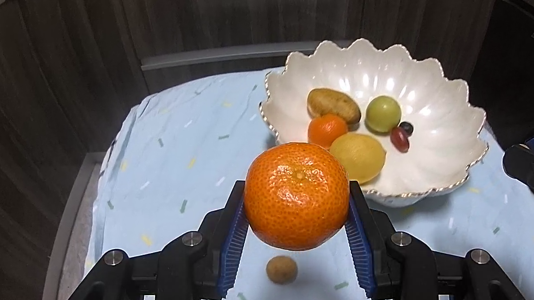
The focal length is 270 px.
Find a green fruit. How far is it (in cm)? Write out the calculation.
Pixel: (383, 114)
Endpoints: (383, 95), (383, 133)
Size in the image = 133 - 95 = 38 px
Physical size ≈ 4.7 cm
Depth = focal length × physical size / size in the image = 270 × 4.7 / 38 = 33.4 cm
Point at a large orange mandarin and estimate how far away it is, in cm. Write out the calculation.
Pixel: (295, 184)
Endpoints: (244, 196), (348, 196)
Size in the image = 348 - 244 = 104 px
Physical size ≈ 3.9 cm
Depth = focal length × physical size / size in the image = 270 × 3.9 / 104 = 10.1 cm
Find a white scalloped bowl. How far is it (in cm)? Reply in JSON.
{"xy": [445, 144], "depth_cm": 31.9}
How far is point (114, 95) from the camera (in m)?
0.679
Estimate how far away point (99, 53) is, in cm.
58.3
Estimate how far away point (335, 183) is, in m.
0.098
